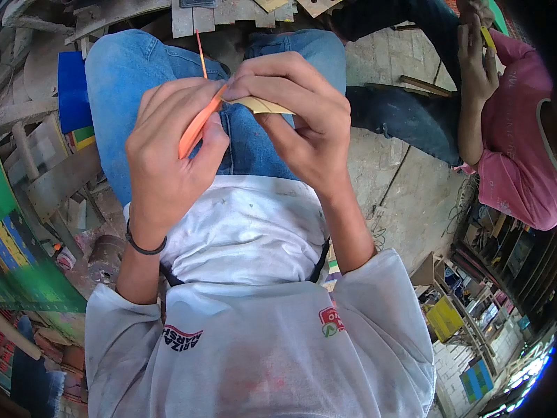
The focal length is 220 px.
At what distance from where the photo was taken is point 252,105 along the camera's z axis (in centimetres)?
11.3

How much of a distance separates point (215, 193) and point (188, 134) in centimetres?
15.0

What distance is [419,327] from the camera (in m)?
0.190

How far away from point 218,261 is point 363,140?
0.925 m

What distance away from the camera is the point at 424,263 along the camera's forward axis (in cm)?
189.4

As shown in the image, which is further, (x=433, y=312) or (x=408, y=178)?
(x=433, y=312)

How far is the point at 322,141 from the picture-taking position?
5.52 inches

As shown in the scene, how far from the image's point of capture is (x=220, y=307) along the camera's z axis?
0.245 m

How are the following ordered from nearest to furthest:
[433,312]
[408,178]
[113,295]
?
[113,295] → [408,178] → [433,312]

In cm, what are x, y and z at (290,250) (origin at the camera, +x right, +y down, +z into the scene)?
(1.9, 6.0, 30.9)

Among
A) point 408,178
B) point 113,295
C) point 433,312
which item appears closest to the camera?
point 113,295

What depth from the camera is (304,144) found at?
146 mm

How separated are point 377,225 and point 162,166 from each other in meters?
1.391

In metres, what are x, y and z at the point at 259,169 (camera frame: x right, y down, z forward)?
(-0.026, -0.054, 0.288)

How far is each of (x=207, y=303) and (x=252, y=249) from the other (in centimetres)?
9.5

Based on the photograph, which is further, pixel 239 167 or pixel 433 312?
pixel 433 312

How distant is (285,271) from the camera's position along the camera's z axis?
290mm

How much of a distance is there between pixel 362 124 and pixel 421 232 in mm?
1529

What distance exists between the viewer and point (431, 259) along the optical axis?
5.833ft

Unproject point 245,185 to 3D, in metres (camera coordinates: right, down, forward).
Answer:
(-0.043, -0.031, 0.281)

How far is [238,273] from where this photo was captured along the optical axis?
10.62 inches

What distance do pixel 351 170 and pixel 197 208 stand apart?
92.3cm
